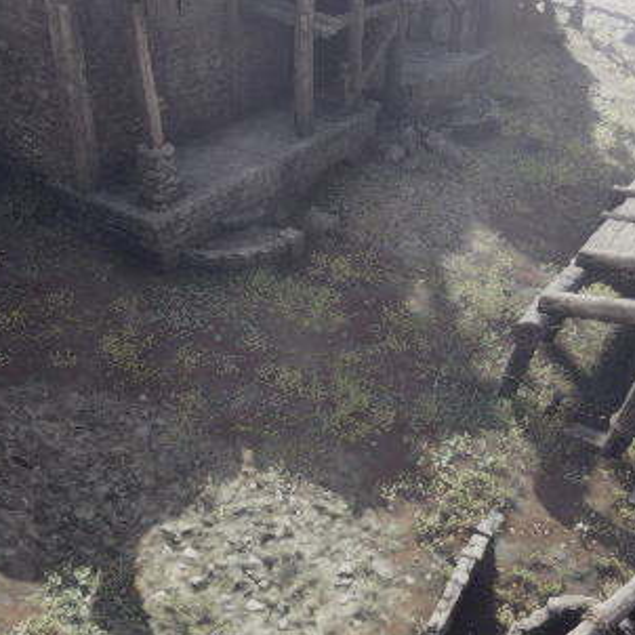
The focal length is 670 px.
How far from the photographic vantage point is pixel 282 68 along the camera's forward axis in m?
19.5

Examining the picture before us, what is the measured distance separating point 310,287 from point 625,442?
22.6ft

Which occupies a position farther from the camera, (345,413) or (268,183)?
(268,183)

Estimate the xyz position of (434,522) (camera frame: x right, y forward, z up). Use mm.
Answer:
(1900, 10591, -3300)

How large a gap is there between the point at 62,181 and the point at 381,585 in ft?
35.8

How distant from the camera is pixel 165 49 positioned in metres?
15.7

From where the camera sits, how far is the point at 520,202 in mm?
19580

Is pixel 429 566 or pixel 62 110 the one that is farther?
pixel 62 110

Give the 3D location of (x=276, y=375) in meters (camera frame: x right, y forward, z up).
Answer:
(-0.72, 12.65, -1.09)

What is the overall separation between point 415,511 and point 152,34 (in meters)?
11.6

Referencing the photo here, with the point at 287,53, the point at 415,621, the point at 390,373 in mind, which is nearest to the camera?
the point at 415,621

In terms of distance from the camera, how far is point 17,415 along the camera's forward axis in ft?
35.7

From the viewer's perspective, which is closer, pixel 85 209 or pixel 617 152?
pixel 85 209

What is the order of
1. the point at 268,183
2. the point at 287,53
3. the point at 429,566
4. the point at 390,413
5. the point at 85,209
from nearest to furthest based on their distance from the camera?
the point at 429,566
the point at 390,413
the point at 85,209
the point at 268,183
the point at 287,53

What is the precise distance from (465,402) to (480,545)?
3.85m

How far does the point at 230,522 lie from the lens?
10.4 meters

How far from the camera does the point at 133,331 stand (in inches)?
513

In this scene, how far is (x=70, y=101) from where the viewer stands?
14.0m

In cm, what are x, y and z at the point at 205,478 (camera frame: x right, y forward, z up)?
(-173, 1077, -255)

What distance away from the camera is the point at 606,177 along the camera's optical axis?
21541mm

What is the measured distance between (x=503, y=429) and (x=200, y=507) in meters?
5.69

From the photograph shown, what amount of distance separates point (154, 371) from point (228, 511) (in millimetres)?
3186

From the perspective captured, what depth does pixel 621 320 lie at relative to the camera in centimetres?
1128
